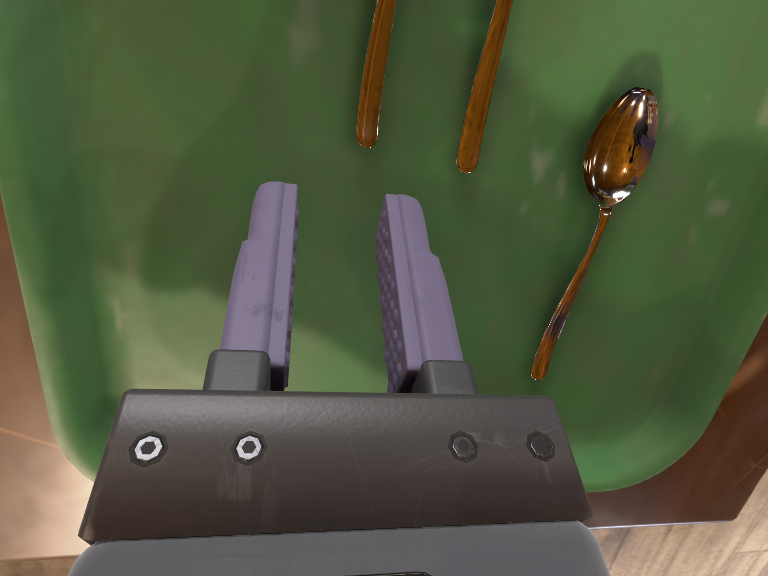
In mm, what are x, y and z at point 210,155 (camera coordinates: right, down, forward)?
(-64, -49, 168)

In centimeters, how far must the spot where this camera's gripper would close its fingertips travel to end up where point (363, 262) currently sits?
6.8

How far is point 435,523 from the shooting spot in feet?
0.201

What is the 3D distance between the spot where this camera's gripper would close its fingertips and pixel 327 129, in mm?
58

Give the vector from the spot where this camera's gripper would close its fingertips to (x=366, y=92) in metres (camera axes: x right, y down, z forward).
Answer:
(0.006, -0.049, 0.035)

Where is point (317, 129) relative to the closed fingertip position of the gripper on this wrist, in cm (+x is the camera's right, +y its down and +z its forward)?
(-1.2, -3.8, 4.2)

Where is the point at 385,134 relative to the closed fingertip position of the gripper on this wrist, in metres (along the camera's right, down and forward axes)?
(0.013, -0.037, 0.046)

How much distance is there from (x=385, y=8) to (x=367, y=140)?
0.043m

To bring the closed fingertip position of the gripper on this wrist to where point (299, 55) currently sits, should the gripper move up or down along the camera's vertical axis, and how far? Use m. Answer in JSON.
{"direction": "up", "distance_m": 0.060}

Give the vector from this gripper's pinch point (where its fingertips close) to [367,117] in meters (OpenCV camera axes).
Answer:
(0.007, -0.041, 0.039)

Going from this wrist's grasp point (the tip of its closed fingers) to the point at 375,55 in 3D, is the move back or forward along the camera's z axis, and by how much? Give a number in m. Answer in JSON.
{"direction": "forward", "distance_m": 0.030}

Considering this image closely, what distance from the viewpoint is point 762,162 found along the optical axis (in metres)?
0.204

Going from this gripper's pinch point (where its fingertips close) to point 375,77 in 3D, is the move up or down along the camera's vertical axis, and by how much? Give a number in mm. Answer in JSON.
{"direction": "up", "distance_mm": 53}

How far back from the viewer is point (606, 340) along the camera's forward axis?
0.767 feet

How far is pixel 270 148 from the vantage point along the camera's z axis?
6.70 inches

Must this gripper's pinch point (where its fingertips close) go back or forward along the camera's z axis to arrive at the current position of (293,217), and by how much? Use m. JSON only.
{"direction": "back", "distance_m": 0.018}

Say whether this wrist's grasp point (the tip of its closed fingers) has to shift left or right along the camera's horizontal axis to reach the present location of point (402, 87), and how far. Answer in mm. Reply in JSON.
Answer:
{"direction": "right", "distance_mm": 20}

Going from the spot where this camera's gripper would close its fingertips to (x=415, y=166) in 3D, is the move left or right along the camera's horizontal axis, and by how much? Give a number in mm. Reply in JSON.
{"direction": "right", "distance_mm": 25}
